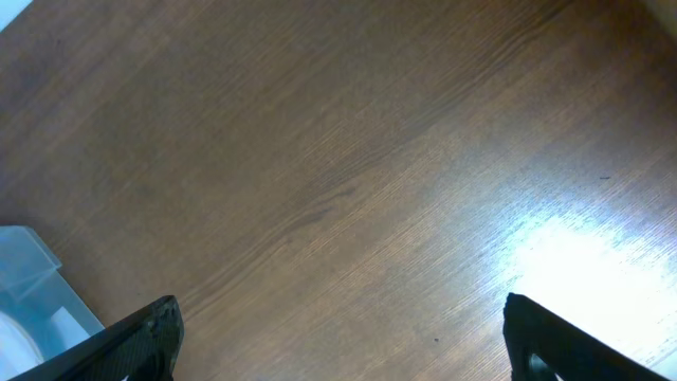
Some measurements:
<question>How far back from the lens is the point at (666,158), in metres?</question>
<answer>0.382 metres</answer>
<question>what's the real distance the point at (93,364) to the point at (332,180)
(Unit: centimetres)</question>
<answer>34.5 centimetres</answer>
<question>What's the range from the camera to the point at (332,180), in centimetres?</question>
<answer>40.3 centimetres</answer>
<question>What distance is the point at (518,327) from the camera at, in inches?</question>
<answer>3.5 inches</answer>
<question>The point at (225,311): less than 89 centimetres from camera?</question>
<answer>Yes</answer>
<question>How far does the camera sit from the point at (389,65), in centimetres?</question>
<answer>39.4 centimetres</answer>
